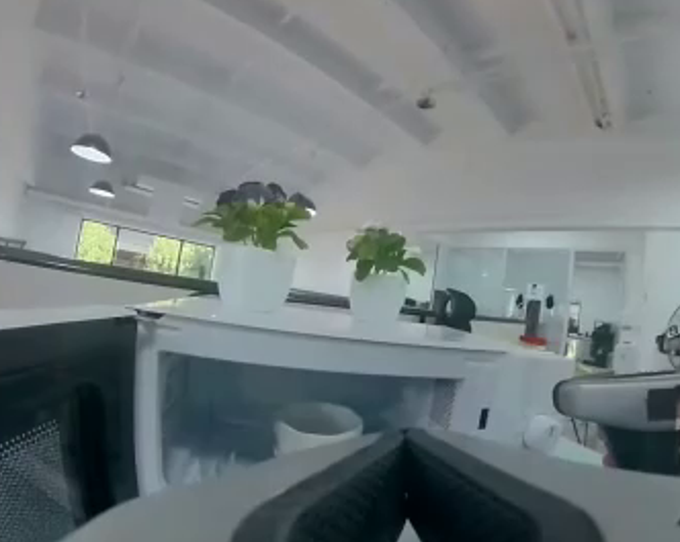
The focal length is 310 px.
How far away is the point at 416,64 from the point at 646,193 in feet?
9.188

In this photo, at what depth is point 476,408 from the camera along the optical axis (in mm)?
282

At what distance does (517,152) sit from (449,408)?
4005 millimetres

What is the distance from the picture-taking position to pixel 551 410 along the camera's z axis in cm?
26.0

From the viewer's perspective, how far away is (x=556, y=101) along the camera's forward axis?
2565mm

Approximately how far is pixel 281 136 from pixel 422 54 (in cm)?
254.2

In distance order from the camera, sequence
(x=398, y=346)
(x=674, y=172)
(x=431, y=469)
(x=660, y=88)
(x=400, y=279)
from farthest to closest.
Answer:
(x=674, y=172), (x=660, y=88), (x=400, y=279), (x=398, y=346), (x=431, y=469)

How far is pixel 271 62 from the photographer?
3.336 meters

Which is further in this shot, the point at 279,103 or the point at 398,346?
the point at 279,103

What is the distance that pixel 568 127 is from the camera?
111.79 inches

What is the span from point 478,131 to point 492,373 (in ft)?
13.681

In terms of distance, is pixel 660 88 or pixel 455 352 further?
pixel 660 88

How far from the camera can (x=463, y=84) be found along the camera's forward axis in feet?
9.468

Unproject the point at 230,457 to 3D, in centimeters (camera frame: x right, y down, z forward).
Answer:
(-15.3, 24.5, 37.5)

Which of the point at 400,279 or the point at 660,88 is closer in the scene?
the point at 400,279

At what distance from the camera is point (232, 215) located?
13.57 inches

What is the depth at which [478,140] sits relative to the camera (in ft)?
12.219

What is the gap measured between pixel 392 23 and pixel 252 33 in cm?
155.4

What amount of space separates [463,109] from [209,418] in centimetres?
394.0

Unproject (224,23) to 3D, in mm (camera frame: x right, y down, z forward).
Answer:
(-1355, -2652, 2823)

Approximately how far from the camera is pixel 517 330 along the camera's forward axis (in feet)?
9.622

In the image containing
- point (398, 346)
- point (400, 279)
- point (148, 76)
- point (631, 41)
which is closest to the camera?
point (398, 346)

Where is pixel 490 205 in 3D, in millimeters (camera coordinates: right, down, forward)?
(1856, -835, 3507)
